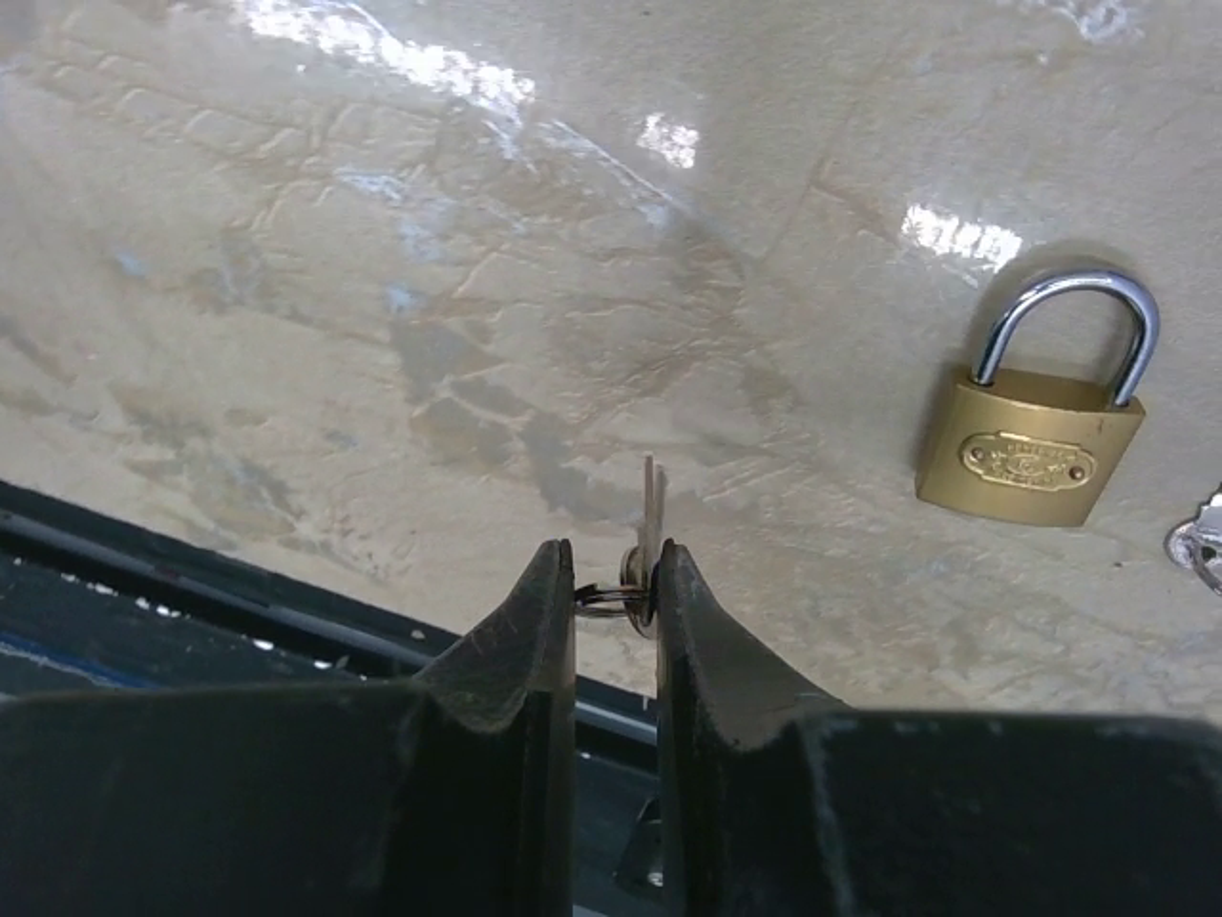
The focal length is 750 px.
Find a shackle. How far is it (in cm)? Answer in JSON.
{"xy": [1110, 281], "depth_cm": 13.5}
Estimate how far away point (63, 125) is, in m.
0.172
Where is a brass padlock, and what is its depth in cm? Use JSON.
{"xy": [1024, 447], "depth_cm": 15.5}
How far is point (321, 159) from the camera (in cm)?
16.3
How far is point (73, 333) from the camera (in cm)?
21.2
